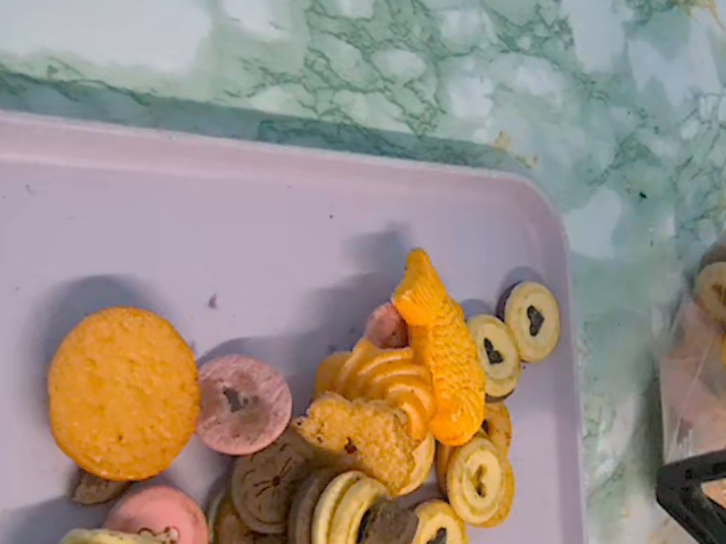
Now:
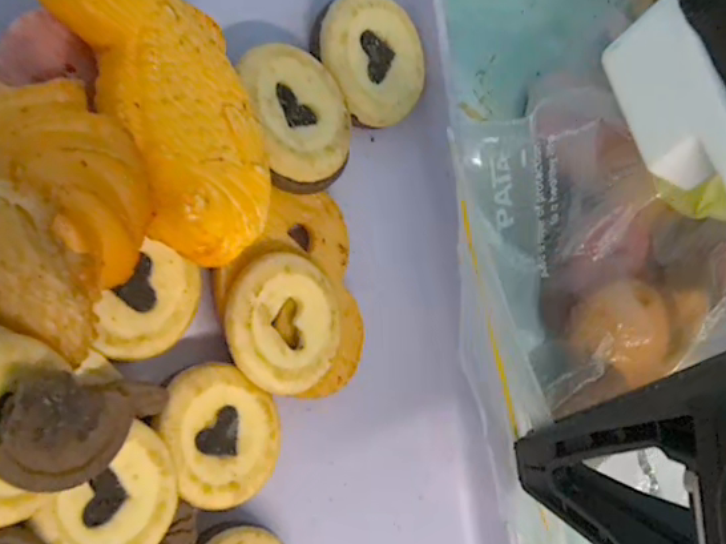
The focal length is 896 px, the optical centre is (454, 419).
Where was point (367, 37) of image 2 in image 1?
[530, 310]
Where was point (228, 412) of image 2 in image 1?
[442, 531]
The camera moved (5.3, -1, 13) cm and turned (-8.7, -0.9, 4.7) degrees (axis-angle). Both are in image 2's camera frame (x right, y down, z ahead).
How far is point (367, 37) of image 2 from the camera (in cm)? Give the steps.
Match in image 1: (530, 310)
Lens distortion: small, but non-square pixels can throw off triangulation
Depth by eye ≈ 22.2 cm
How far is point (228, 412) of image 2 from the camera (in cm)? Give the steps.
Match in image 1: (442, 531)
Lens distortion: small, but non-square pixels can throw off triangulation
Depth by eye ≈ 19.9 cm
